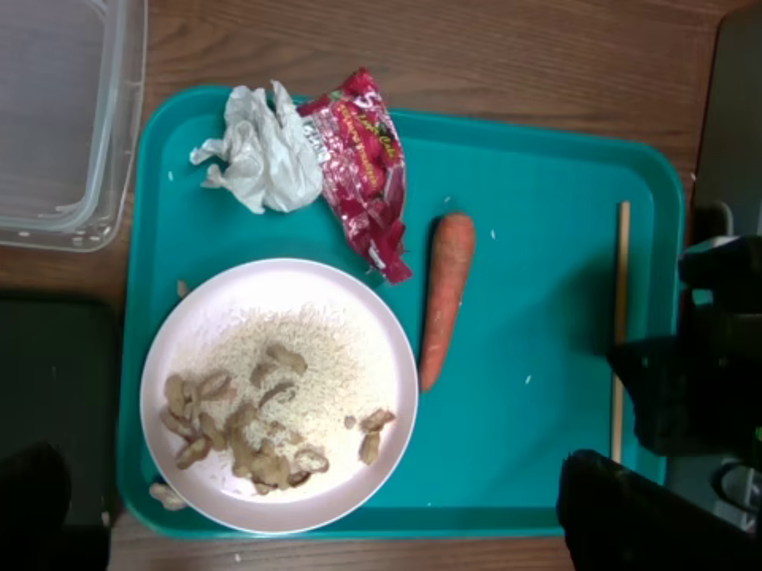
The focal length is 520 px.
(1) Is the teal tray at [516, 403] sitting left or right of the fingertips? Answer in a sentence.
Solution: In the photo, the teal tray at [516, 403] is found to the right of the gripper.
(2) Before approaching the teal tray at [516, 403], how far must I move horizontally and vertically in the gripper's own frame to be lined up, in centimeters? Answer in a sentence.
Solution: The alignment correction needed for the teal tray at [516, 403] in the end effector's frame is 15 centimeters to the right and 18 centimeters down.
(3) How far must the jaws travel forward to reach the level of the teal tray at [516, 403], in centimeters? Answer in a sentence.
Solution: The axial distance from the jaws to the teal tray at [516, 403] is 25 centimeters.
